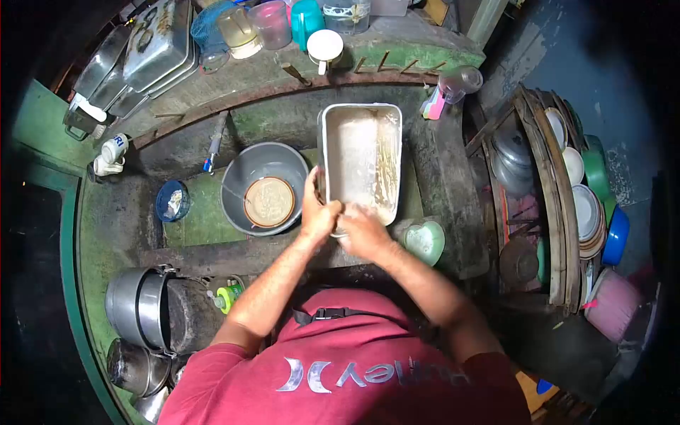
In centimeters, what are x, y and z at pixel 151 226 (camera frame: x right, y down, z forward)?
(-100.4, 1.1, 88.1)

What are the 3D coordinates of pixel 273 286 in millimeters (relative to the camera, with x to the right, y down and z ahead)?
(-109, 112, 371)

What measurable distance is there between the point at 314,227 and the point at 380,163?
0.230m

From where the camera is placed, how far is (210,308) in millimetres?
669

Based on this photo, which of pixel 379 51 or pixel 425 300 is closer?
pixel 425 300

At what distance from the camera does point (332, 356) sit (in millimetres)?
224

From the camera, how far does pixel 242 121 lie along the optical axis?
2.198 ft

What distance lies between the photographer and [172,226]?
3.267 feet

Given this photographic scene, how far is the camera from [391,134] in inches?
16.80

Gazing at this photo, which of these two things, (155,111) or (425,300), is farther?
(155,111)

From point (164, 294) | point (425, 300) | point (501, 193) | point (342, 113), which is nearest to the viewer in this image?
point (425, 300)

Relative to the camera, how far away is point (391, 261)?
41.2cm

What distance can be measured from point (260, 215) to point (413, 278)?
0.677 metres

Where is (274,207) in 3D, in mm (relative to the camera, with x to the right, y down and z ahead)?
(-247, -69, 882)

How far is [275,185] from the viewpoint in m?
0.890

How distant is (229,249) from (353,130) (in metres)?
0.610

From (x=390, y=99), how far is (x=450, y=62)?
26.6 cm

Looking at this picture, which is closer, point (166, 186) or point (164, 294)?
point (164, 294)

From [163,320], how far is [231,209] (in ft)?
1.734

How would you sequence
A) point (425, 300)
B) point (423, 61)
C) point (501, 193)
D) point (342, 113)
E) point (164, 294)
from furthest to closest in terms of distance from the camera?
point (501, 193), point (164, 294), point (423, 61), point (342, 113), point (425, 300)

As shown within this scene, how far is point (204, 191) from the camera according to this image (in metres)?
1.013

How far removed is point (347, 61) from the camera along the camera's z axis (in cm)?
47.5

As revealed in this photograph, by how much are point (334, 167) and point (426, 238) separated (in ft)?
1.356
